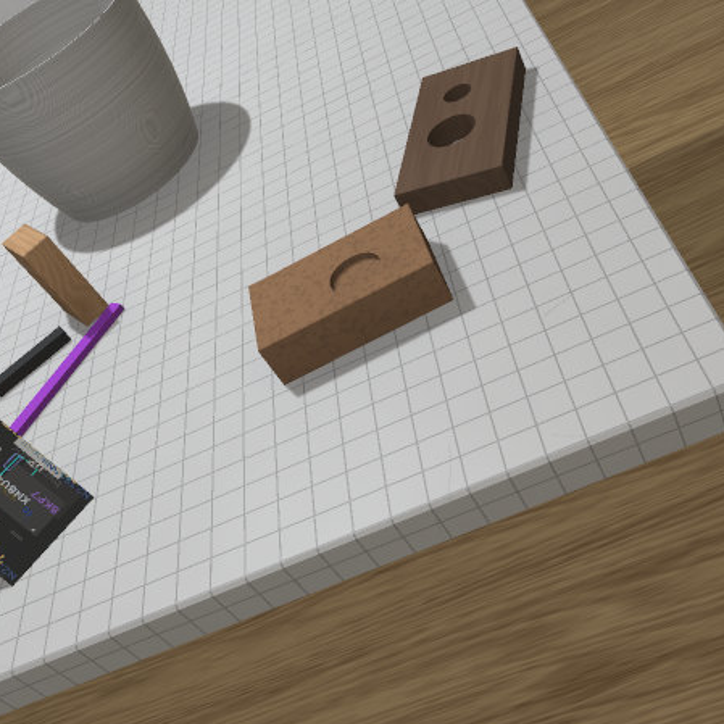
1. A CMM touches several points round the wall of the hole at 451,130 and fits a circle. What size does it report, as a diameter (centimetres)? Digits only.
3.4
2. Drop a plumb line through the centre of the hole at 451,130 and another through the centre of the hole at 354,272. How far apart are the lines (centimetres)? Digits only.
14.5
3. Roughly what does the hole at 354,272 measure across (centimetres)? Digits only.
3.3
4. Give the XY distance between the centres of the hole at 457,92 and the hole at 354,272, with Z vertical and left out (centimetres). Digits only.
18.9
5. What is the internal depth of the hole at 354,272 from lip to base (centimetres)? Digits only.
0.5
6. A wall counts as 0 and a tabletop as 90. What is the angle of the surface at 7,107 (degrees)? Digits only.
1
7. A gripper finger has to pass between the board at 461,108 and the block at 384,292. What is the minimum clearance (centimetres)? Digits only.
3.0
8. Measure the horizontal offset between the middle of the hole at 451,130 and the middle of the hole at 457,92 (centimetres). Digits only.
4.5
